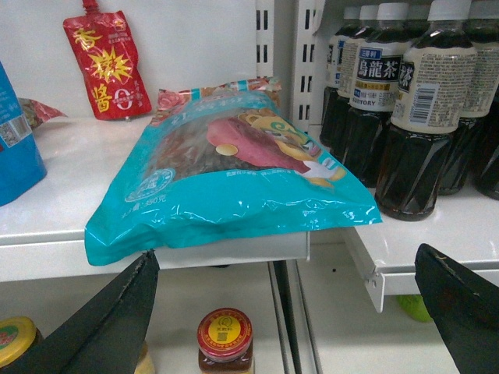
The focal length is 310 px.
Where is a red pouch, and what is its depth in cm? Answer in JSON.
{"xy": [99, 37], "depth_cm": 45.6}
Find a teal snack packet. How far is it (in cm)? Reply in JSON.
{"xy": [219, 171], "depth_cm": 24.3}
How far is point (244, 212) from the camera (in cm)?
21.7
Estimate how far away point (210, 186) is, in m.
0.231
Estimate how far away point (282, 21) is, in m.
0.507
